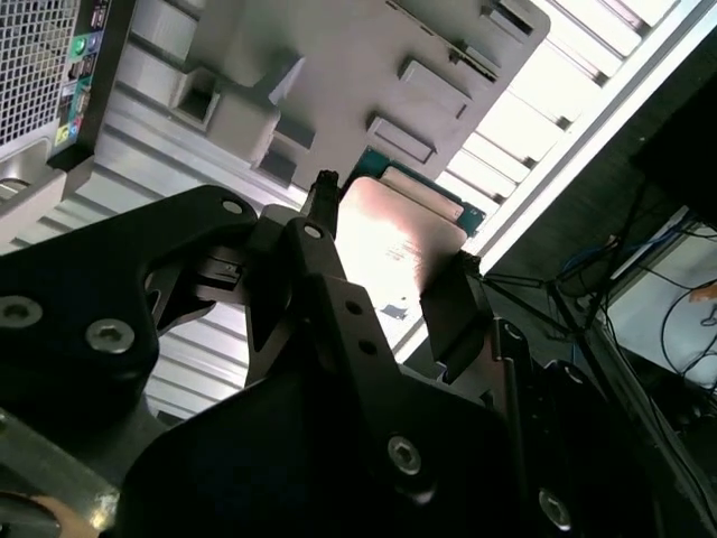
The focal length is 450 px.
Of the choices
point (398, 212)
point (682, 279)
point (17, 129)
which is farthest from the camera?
point (682, 279)

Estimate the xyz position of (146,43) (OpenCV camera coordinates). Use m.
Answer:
(-0.160, -0.171, 0.335)

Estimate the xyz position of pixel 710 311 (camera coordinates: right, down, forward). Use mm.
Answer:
(1090, 136, 1352)

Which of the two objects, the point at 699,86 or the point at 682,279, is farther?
the point at 682,279

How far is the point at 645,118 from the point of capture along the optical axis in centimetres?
117.8

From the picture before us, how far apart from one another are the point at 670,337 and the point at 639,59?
140.8 cm

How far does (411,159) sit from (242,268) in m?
0.277

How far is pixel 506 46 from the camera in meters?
0.321

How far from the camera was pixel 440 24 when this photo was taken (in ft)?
1.032

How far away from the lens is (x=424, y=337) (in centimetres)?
48.9

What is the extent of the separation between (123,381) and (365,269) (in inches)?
3.91

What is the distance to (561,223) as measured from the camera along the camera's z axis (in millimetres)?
1363

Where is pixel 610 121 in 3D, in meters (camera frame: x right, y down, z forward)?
(0.205, -0.117, 0.356)

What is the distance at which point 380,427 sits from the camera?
0.063 meters

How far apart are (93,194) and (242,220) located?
1.229 ft

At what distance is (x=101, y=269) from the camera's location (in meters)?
0.073

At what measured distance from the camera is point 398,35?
0.319 metres

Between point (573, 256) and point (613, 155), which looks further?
point (573, 256)

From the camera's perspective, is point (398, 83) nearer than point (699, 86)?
Yes

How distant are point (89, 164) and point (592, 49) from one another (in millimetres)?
406

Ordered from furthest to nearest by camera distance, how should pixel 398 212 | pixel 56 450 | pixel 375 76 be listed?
pixel 375 76, pixel 398 212, pixel 56 450

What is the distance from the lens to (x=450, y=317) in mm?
138
